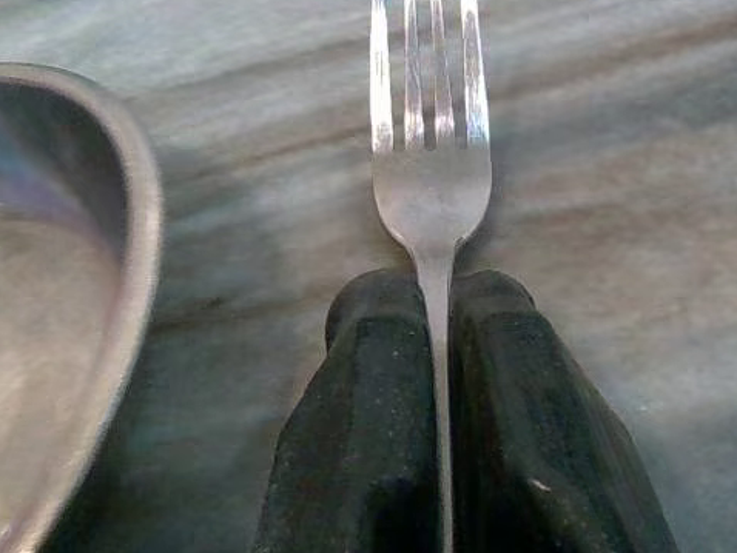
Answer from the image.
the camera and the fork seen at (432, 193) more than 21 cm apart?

No.

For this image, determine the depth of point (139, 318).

~7.9 cm.

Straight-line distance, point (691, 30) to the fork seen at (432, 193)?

~6.4 cm.

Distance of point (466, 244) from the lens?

~12.5 cm.

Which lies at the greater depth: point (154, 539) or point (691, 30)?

Point (691, 30).

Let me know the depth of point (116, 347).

~7.4 cm.

